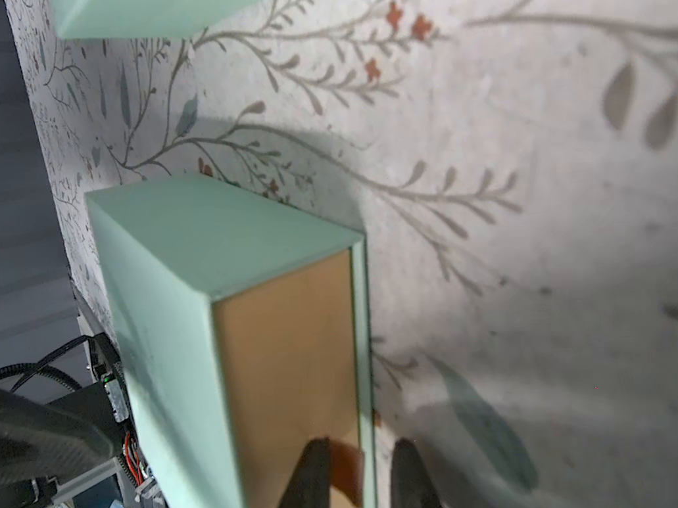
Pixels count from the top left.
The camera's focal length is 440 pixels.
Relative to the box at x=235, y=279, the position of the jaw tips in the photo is lower.
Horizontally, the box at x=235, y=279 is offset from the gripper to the left.
